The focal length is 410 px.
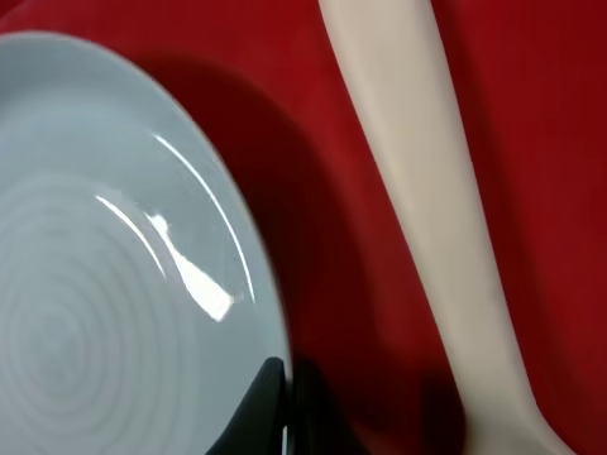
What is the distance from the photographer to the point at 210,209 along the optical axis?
0.363 ft

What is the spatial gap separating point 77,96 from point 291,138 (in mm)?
71

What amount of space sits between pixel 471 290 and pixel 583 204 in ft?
0.087

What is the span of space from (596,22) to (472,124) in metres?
0.028

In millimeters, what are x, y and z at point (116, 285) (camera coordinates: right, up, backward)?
(-57, -18, -123)

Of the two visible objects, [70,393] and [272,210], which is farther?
[70,393]

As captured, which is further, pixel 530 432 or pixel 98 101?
pixel 98 101

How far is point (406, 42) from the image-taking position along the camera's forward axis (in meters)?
0.087

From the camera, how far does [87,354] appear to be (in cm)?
12.8

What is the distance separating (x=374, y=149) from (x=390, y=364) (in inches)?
1.93

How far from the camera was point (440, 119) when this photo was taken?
8.5 centimetres

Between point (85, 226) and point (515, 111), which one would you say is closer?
point (515, 111)

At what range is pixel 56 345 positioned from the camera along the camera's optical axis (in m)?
0.133

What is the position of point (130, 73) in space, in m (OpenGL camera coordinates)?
(-0.049, 0.044, -0.114)

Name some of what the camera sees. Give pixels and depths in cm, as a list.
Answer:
- white spoon (426, 215): 8.6 cm

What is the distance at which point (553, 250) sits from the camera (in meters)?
0.081

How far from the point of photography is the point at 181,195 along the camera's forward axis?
0.374 feet

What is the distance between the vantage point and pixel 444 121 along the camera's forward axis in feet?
0.279
